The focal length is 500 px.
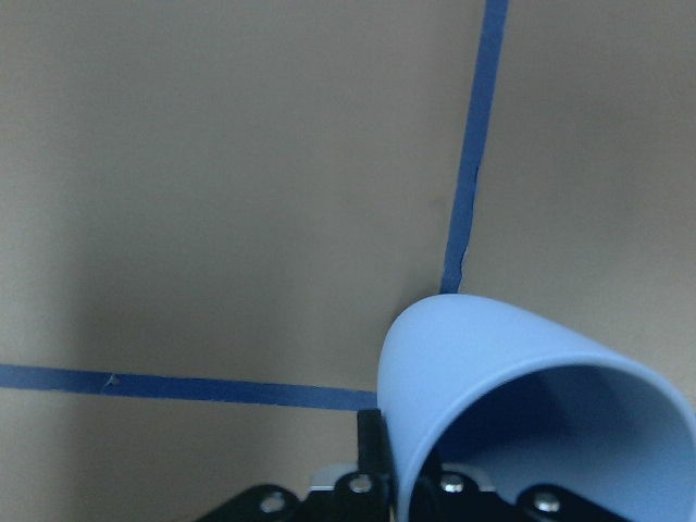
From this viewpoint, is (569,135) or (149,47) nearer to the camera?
(149,47)

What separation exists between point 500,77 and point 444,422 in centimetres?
15.6

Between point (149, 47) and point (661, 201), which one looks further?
point (661, 201)

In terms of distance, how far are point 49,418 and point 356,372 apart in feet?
0.434

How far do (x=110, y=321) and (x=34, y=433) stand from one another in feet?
0.194

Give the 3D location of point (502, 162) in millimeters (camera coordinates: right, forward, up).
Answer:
(67, 222, 44)

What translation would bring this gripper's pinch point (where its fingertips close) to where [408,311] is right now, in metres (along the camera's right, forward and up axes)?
(0.013, 0.059, 0.036)

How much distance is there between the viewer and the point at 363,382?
229 millimetres

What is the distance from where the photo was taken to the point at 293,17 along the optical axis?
0.666 ft

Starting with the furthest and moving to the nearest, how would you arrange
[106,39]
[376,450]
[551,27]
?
[551,27], [106,39], [376,450]

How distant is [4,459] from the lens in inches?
8.43

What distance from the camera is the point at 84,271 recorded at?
20.7cm

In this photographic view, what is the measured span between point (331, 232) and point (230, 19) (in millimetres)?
94

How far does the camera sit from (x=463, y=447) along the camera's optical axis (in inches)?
8.05

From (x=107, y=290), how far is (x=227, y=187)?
0.217ft

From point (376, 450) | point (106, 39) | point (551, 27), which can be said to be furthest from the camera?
point (551, 27)

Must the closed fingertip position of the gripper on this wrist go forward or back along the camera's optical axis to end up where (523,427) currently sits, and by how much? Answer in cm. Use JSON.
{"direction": "forward", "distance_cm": 2.6}

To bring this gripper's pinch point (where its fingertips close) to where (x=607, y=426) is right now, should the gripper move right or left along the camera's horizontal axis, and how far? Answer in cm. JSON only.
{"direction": "right", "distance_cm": 6.8}

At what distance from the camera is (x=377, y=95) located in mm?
211

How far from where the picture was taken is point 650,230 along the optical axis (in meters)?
0.236

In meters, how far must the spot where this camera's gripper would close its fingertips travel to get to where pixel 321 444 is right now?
0.079

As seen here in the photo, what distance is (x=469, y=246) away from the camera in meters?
0.226

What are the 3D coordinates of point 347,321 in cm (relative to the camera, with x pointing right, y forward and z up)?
(-0.2, 22.4, -2.6)

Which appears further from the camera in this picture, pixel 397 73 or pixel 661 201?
pixel 661 201

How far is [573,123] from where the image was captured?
0.224 meters

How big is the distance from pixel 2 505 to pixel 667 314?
31.5 centimetres

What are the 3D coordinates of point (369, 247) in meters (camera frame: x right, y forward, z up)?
(0.008, 0.220, 0.007)
